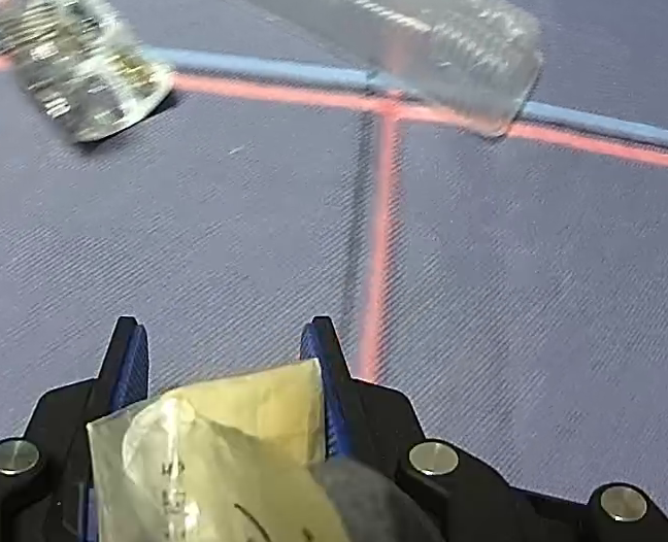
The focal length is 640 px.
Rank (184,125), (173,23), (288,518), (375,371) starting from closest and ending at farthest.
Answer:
(288,518), (375,371), (184,125), (173,23)

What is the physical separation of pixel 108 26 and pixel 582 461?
18.5 cm

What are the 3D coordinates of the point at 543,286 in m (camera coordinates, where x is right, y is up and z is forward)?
(0.058, -0.005, 0.169)

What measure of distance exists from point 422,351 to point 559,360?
0.038m

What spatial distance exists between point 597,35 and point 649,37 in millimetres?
29

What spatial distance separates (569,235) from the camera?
17.8 cm

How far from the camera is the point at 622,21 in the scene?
0.235m

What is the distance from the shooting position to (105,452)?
0.240 ft

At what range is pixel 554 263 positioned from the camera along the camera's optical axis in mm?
173

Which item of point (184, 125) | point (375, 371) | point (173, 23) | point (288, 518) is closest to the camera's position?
point (288, 518)

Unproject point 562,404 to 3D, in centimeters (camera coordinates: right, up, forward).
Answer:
(5.9, -3.5, 15.4)

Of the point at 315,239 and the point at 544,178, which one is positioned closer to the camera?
the point at 315,239

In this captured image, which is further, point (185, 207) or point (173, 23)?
point (173, 23)

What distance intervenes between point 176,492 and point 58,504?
0.020 metres

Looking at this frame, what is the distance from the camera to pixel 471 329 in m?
0.161

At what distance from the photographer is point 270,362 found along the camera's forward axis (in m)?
0.150

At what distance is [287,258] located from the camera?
0.537 ft

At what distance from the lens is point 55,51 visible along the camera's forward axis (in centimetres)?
16.1

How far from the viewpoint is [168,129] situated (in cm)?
17.9

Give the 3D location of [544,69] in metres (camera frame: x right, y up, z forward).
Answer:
(0.078, 0.069, 0.212)

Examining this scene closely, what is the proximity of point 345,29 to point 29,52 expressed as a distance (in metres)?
0.100

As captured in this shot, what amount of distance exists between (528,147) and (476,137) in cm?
1.8
